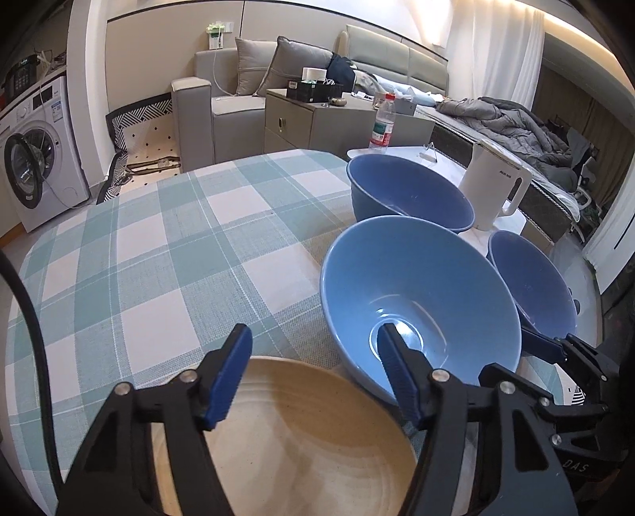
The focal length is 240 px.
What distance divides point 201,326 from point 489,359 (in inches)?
9.82

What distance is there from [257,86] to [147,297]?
1.659 metres

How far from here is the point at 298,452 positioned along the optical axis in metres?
0.130

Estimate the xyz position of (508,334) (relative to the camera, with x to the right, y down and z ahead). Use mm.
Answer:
(154, 57, 143)

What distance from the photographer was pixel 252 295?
0.233m

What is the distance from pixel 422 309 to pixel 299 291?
123mm

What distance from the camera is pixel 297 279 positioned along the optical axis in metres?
0.254

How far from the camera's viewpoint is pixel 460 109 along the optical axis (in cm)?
155.9

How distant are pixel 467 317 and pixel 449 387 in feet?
0.514

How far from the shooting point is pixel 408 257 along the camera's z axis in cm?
21.6

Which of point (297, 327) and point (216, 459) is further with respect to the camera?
point (297, 327)

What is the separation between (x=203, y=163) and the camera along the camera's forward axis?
3.784ft

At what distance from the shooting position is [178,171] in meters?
1.224

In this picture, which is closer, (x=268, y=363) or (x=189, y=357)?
(x=268, y=363)

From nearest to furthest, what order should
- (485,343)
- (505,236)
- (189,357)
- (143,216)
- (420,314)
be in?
(485,343) → (189,357) → (420,314) → (505,236) → (143,216)

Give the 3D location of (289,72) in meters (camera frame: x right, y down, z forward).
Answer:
(-0.160, -1.172, 1.147)

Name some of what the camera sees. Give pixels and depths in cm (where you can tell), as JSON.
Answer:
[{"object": "darker bowl", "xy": [409, 191], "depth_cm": 32.8}, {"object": "light blue bowl", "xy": [421, 294], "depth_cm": 22.0}, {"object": "checked tablecloth", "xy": [139, 254], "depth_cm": 24.3}, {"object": "washing machine", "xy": [35, 159]}, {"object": "water bottle", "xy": [383, 123]}, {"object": "beige wooden plate", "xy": [302, 437], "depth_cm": 13.7}]

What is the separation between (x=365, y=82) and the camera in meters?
1.259
